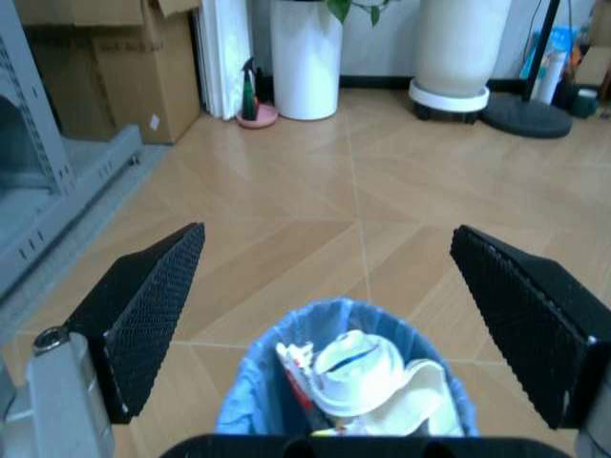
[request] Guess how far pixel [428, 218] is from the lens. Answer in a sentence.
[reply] Pixel [428, 218] sits about 1.00 metres away.
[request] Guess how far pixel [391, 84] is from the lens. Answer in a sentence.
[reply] Pixel [391, 84] sits about 1.98 metres away.
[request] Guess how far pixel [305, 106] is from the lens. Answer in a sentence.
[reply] Pixel [305, 106] sits about 1.56 metres away.
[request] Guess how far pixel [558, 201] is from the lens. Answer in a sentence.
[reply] Pixel [558, 201] sits about 1.07 metres away.
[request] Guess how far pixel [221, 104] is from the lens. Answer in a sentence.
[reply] Pixel [221, 104] sits about 1.56 metres away.
